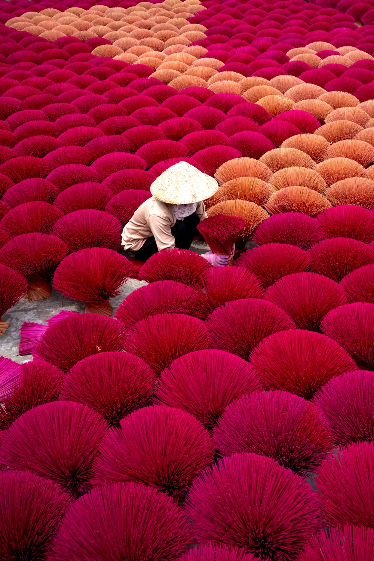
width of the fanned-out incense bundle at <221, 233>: 0.3 m
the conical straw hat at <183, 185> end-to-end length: 0.4 m
